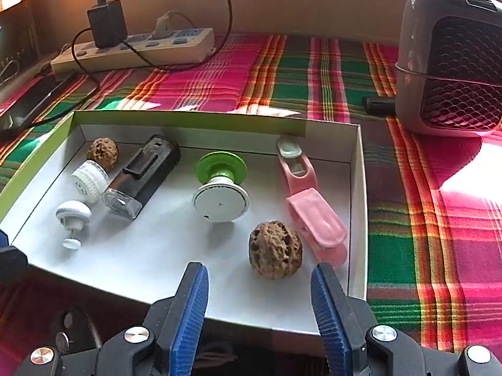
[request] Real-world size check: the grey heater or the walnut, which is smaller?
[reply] The walnut.
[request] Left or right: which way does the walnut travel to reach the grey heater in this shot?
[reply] Right.
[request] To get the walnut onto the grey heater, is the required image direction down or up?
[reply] Up.
